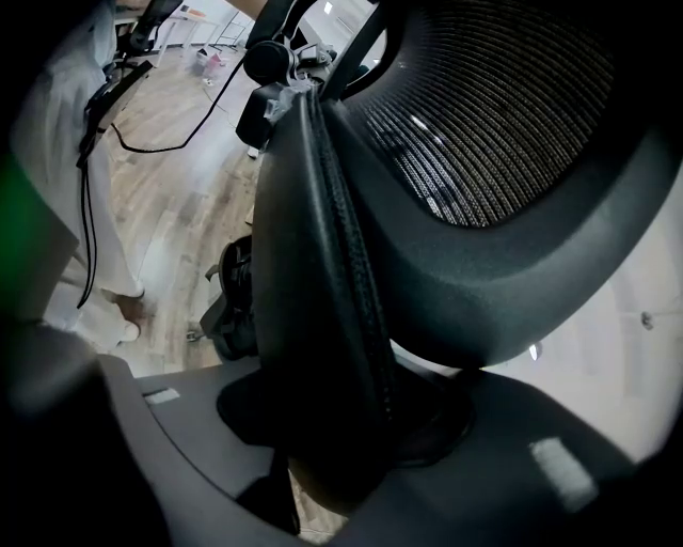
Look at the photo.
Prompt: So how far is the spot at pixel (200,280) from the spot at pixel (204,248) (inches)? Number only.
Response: 8.3

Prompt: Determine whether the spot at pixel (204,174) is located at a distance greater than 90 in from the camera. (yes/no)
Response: no

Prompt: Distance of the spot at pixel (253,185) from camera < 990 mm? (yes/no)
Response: no

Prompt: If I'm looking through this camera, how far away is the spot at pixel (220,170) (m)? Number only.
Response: 1.024

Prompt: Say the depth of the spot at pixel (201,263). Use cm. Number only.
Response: 78.3

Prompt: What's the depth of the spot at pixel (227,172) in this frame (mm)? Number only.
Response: 1076

